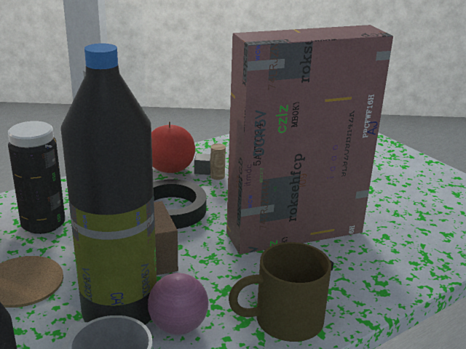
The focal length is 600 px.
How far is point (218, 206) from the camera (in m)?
0.918
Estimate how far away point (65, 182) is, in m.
0.970
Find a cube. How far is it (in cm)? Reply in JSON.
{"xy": [202, 163], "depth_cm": 99.6}
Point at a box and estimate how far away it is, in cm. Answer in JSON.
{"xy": [303, 132], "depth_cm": 75.2}
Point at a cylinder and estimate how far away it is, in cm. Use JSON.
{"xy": [218, 161], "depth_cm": 97.6}
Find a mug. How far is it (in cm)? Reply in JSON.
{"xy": [287, 299], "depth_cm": 64.0}
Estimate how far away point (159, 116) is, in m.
3.658
